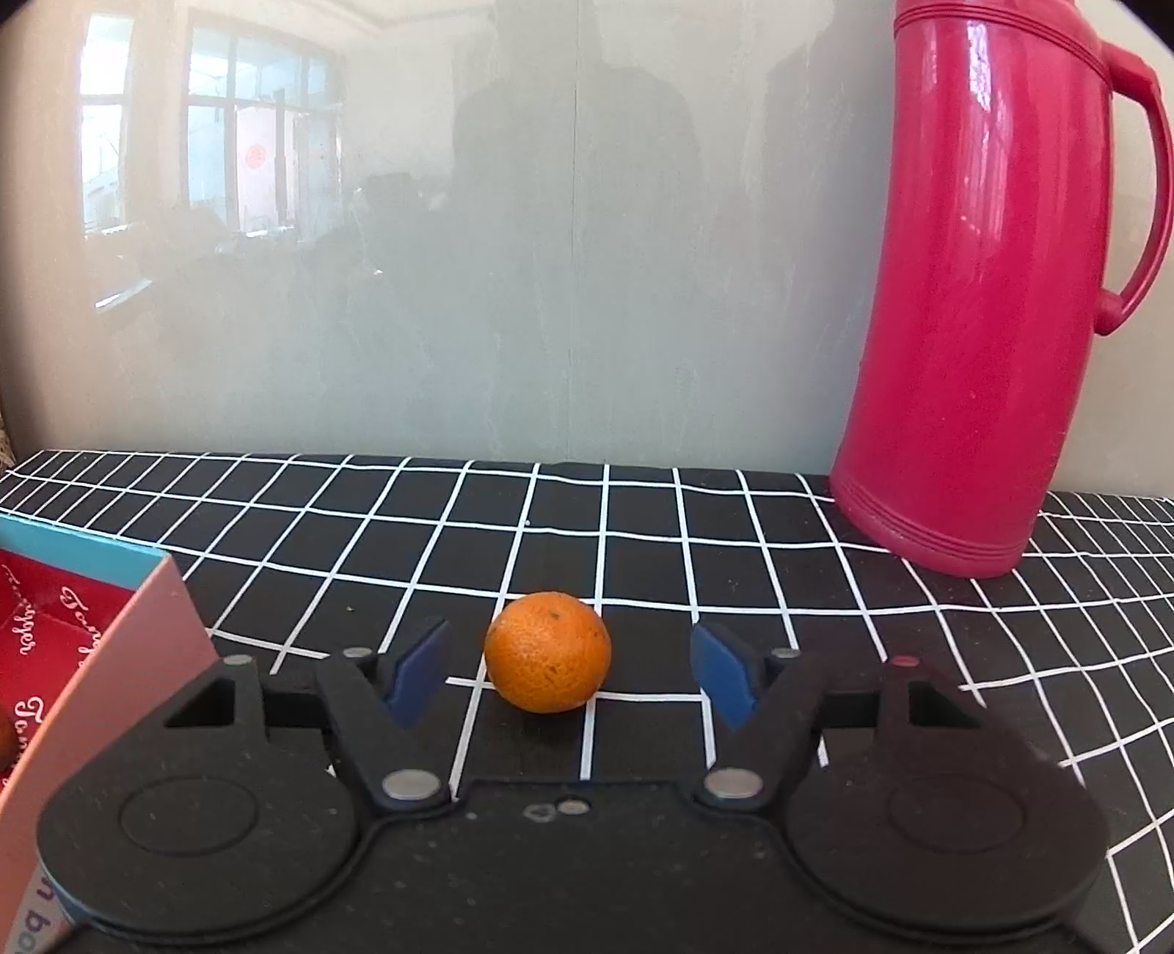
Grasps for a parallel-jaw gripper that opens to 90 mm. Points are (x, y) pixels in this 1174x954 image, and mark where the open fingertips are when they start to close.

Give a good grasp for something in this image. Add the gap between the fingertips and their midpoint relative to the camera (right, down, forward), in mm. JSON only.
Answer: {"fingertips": [[473, 765], [602, 608]], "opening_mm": 79, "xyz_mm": [-10, 58, 170]}

